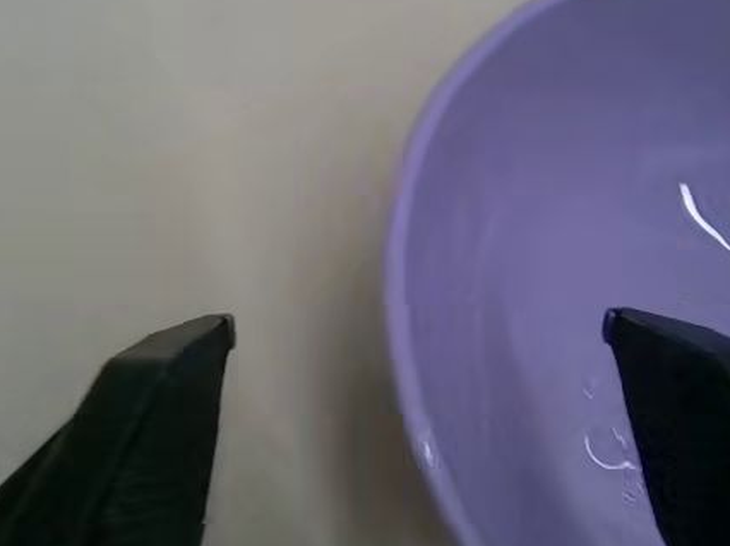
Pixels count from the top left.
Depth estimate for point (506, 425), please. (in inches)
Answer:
4.7 inches
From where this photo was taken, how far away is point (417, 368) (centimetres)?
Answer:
8.9 centimetres
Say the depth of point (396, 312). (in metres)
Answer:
0.088 metres
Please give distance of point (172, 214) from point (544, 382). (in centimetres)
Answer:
8.8 centimetres
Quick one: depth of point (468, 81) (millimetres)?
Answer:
98 millimetres
